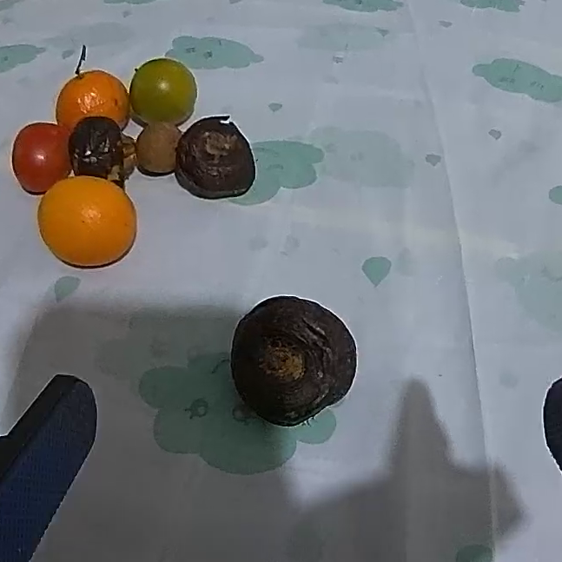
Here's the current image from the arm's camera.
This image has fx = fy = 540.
Operator: The red tomato at (42, 146) doesn't move. Which way, right or left, does the dark fruit at (292, 353) need to travel in the image to reach it?
Robot: left
Operator: which way does the red tomato at (42, 146) move in the image to get to the dark fruit at (292, 353), up or down?
Robot: down
Operator: Would the gripper, opening to 6.3 centimeters, be too small for the dark fruit at (292, 353)? (Y/N)
Robot: N
